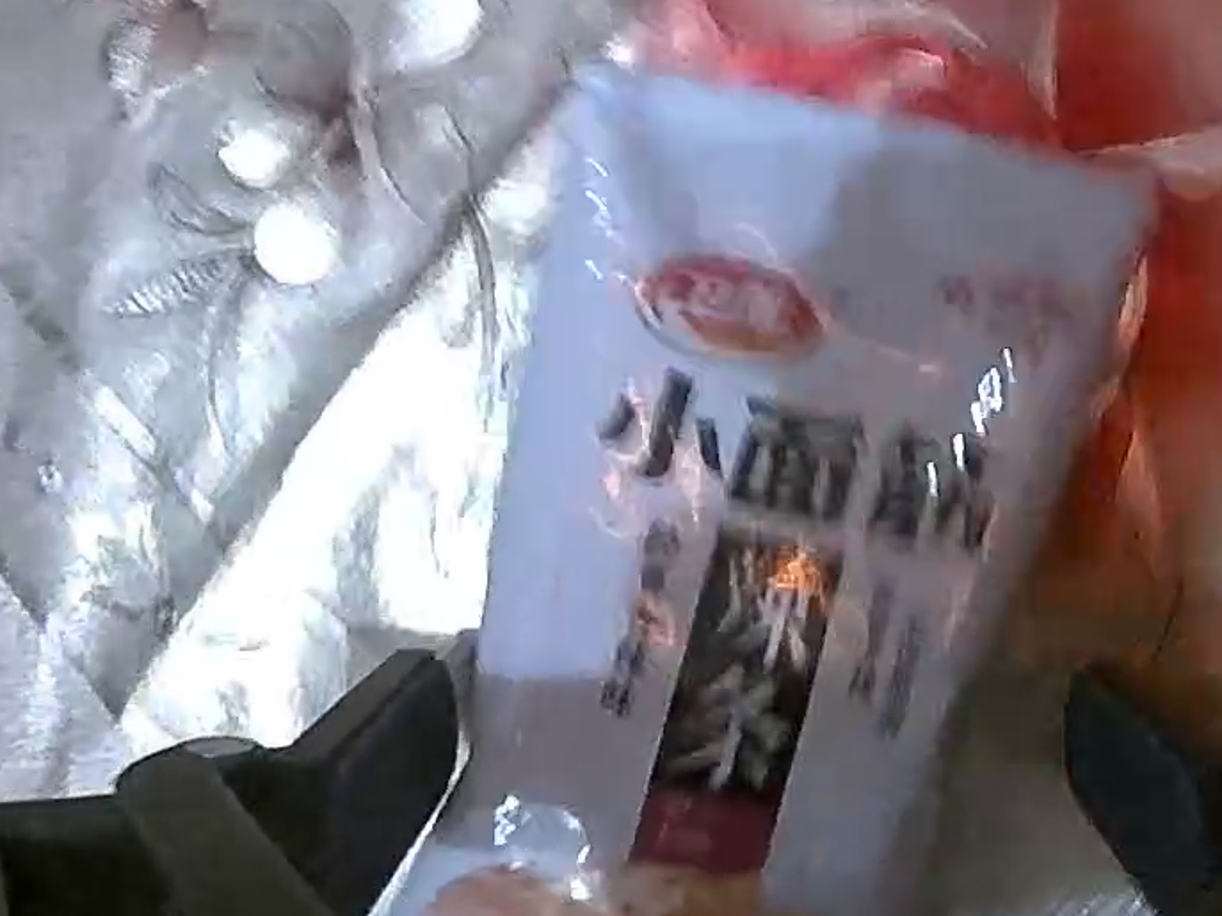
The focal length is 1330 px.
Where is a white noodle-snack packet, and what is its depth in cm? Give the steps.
Pixel: (822, 345)
Opposite edges: (493, 545), (981, 661)
Apparent size = √((981 − 493)² + (661 − 545)²) = 502 px
Actual size ≈ 5.4 cm
Distance = focal length × actual size / apparent size = 1330 × 5.4 / 502 = 14.3 cm
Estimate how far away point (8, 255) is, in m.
0.183
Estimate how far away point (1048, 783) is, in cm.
15.2
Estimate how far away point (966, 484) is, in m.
0.136
